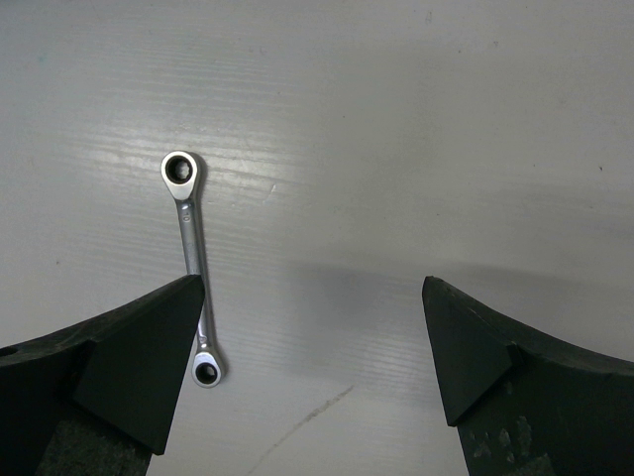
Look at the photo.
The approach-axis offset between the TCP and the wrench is 0.089 m.
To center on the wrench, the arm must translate left.
